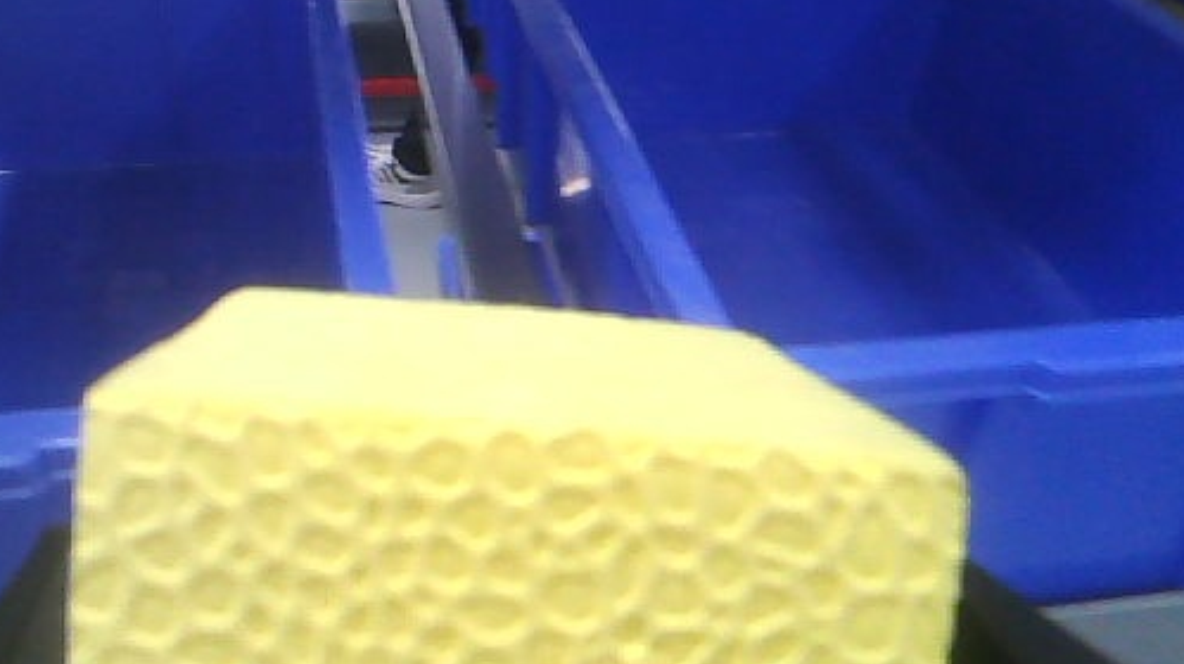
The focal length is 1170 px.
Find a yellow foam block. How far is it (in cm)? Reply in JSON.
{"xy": [463, 596], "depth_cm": 7.7}
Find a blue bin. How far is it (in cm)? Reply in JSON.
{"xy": [881, 133], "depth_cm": 88.3}
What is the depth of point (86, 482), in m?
0.076
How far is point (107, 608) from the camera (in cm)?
7.7
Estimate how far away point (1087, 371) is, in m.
0.399
